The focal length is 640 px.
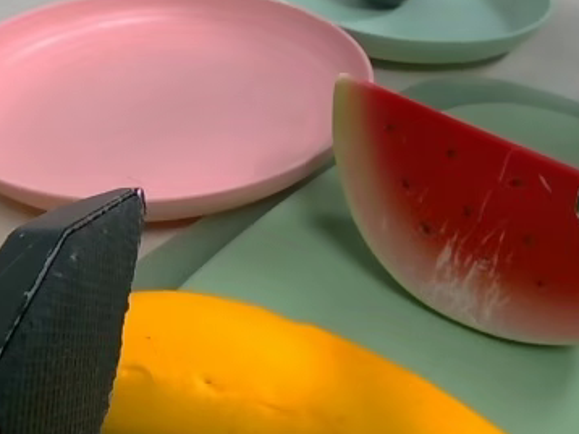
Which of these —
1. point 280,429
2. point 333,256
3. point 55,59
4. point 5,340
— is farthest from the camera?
point 55,59

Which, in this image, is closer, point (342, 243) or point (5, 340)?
point (5, 340)

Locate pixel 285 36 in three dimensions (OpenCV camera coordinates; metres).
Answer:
(-0.002, -0.094, 0.326)

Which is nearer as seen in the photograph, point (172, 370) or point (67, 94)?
point (172, 370)

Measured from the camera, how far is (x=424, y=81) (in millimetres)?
322

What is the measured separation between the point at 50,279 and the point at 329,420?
0.08 meters

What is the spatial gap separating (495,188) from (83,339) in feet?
0.41

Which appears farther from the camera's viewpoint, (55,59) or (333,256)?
(55,59)

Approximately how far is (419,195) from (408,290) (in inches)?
1.37

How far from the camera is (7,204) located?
234 mm

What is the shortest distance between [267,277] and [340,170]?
4.1 centimetres

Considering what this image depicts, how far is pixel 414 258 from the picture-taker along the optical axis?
19.4 cm

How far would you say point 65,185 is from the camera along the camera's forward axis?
23.7 cm

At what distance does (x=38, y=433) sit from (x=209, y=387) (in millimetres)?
80

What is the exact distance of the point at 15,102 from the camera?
280 millimetres

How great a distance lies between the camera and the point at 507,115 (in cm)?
29.2

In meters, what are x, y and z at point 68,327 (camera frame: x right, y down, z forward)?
(-0.025, 0.012, 0.073)

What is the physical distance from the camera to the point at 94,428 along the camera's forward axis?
0.08 m

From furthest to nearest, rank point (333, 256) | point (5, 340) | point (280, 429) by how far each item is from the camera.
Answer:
point (333, 256) → point (280, 429) → point (5, 340)

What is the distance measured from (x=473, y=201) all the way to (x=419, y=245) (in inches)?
0.92

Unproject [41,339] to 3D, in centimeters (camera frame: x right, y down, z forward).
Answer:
(-2.5, 1.2, 6.7)

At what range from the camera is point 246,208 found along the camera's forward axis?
23.6 centimetres

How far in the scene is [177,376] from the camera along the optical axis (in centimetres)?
14.3
